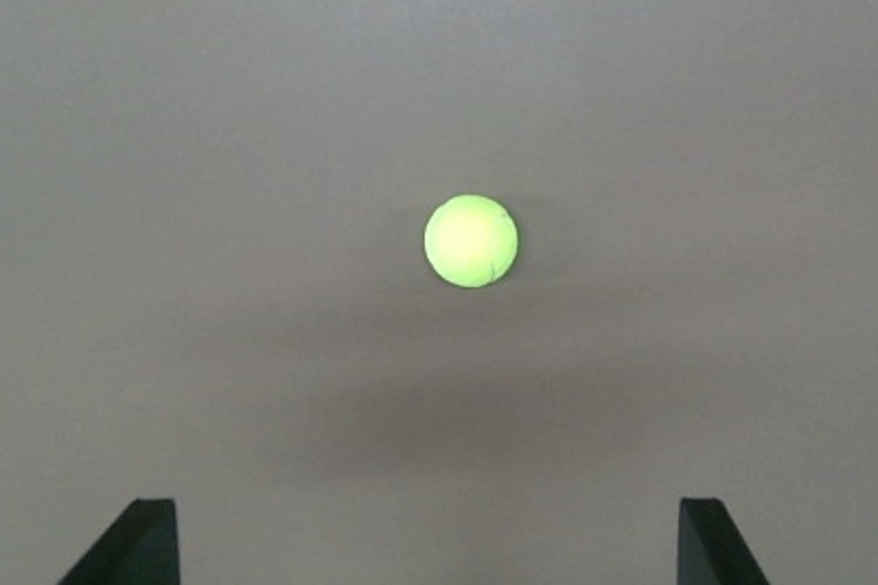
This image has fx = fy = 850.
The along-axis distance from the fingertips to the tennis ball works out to 42.6cm.
